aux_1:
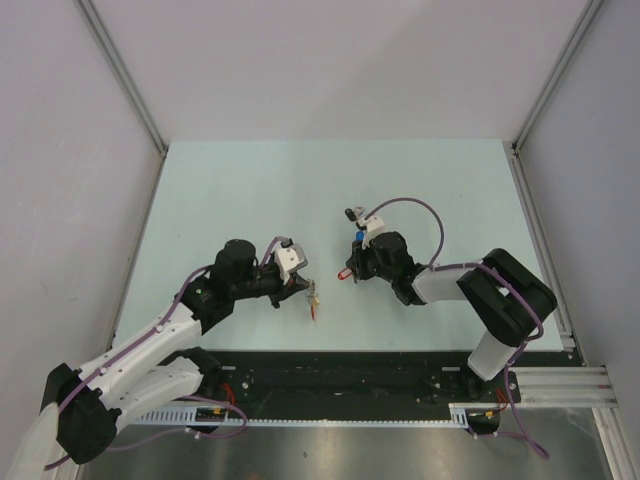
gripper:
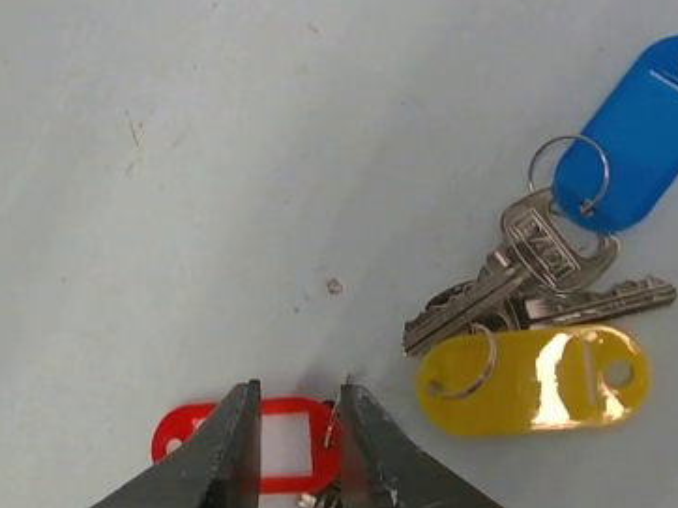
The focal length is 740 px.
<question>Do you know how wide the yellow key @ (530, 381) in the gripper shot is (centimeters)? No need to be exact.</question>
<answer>2 centimeters</answer>
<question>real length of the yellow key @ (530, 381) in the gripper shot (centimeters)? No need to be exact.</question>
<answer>5 centimeters</answer>
